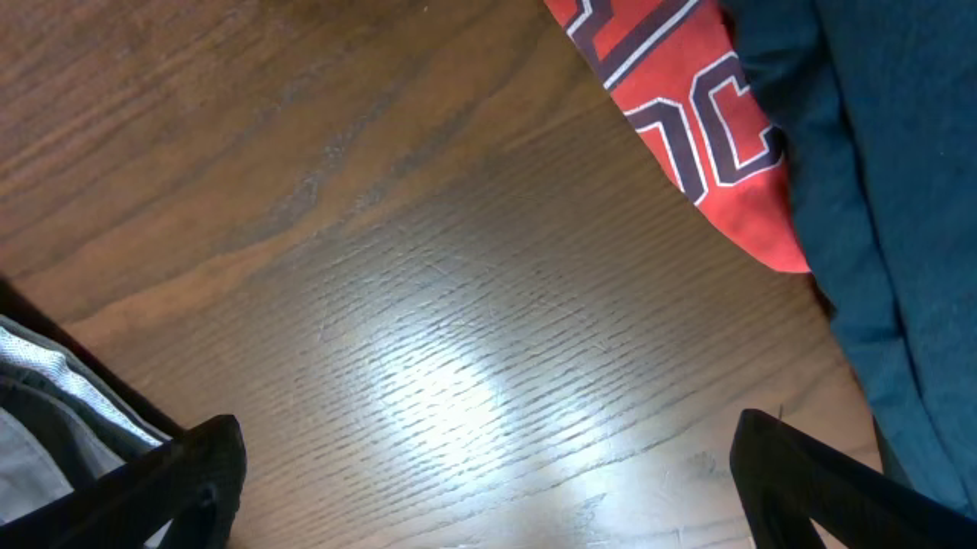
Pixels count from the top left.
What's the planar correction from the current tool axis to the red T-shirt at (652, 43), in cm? The alignment correction needed for the red T-shirt at (652, 43) in the end effector's frame is 6.0 centimetres right and 7.3 centimetres up.
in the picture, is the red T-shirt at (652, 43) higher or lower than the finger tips The red T-shirt at (652, 43) is higher in the picture.
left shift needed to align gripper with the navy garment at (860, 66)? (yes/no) No.
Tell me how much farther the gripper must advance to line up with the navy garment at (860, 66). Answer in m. 0.098 metres ahead.
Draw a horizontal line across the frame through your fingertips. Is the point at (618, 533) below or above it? The point at (618, 533) appears below the fingertips in the frame.
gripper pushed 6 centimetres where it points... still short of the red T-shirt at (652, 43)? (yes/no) Yes.
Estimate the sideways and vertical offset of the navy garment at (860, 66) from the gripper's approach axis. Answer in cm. The gripper should go 11.9 centimetres right and 6.6 centimetres up.
